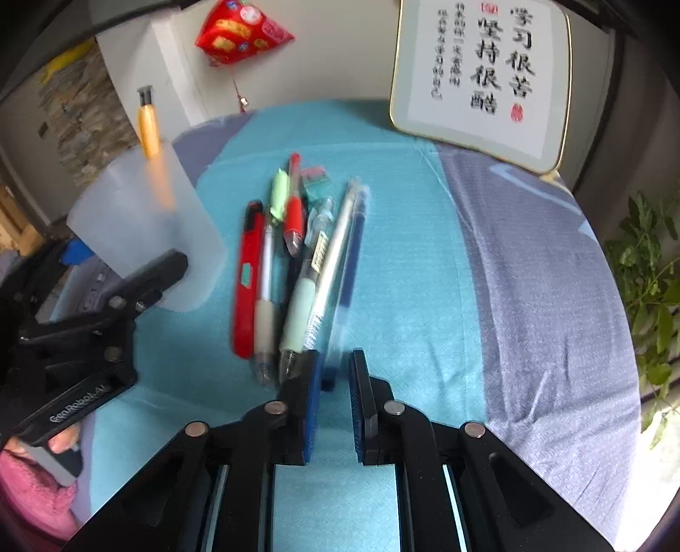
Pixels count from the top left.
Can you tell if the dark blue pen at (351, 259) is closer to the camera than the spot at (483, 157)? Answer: Yes
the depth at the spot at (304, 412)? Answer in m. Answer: 0.077 meters
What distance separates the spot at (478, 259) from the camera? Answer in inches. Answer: 5.9 inches
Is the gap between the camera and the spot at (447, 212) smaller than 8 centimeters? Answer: No
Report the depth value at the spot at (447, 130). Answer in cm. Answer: 21.6 centimeters
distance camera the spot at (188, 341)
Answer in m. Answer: 0.142 meters
